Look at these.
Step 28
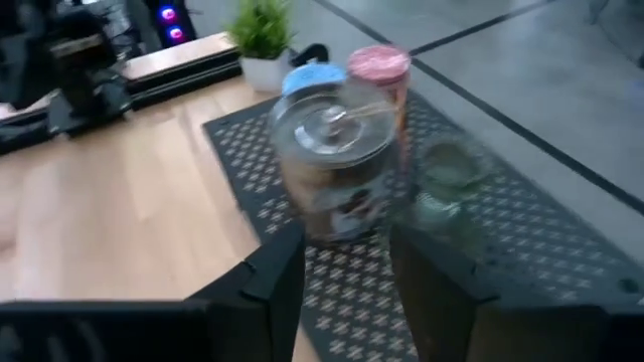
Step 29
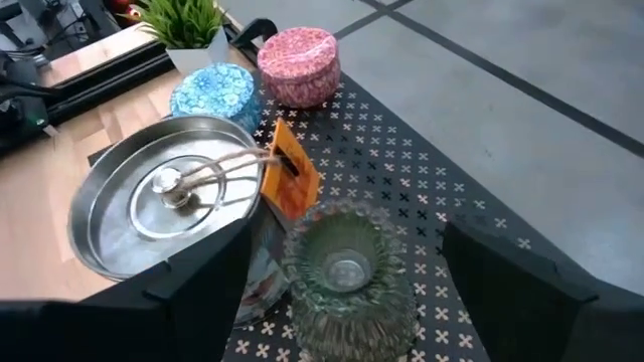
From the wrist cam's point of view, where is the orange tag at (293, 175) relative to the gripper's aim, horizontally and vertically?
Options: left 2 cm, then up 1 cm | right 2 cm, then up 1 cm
left 2 cm, then up 1 cm
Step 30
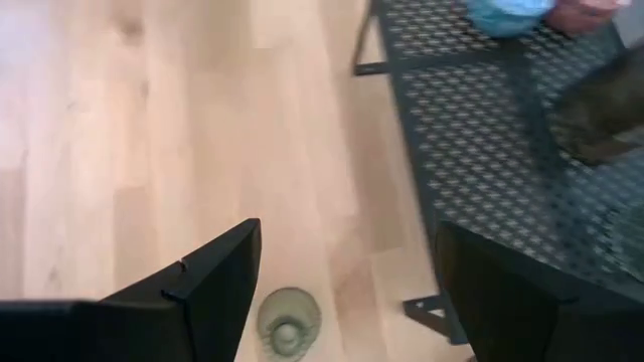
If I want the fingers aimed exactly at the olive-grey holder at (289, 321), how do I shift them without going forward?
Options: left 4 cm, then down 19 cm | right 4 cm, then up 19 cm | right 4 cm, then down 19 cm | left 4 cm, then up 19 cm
left 4 cm, then down 19 cm
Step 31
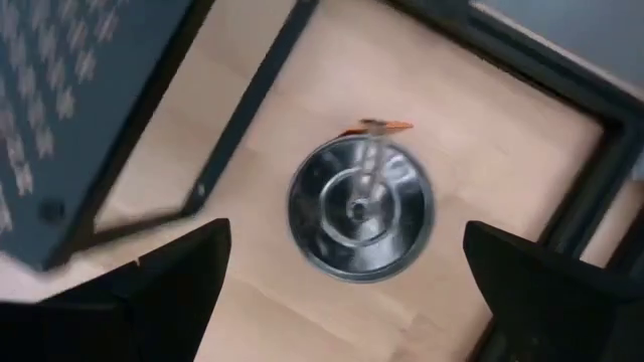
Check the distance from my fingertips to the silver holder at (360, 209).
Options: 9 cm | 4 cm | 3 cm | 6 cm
6 cm
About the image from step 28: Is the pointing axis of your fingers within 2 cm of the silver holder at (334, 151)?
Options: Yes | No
Yes
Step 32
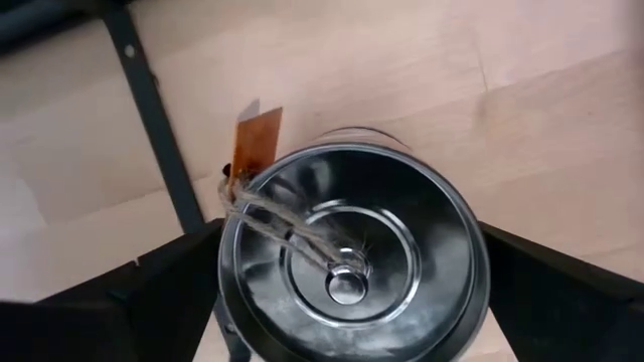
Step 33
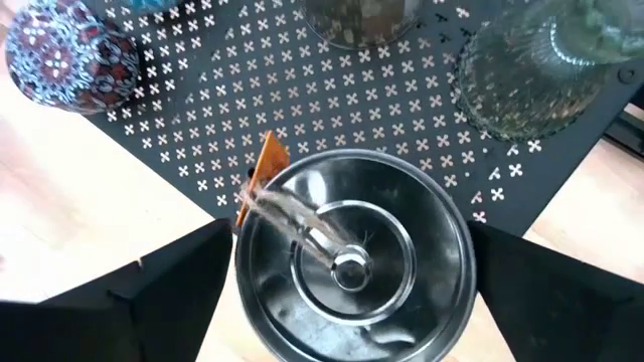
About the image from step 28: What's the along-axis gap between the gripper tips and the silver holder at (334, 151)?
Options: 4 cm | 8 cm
8 cm
